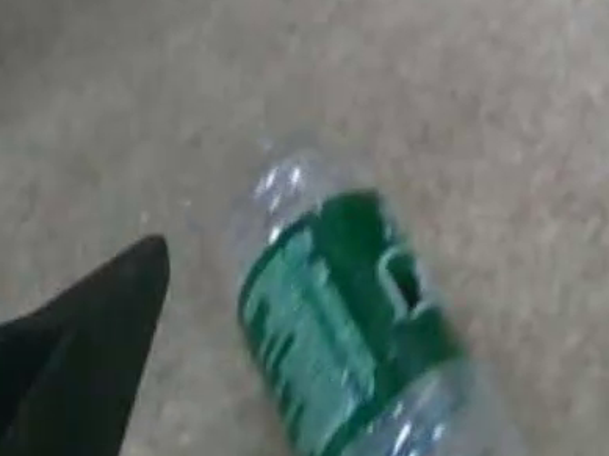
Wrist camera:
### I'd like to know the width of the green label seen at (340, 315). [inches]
2.1 in.

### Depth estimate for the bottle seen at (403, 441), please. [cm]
21.3 cm.

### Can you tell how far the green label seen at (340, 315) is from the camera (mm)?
224 mm.

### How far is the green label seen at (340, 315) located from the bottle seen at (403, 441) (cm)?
3.2 cm.

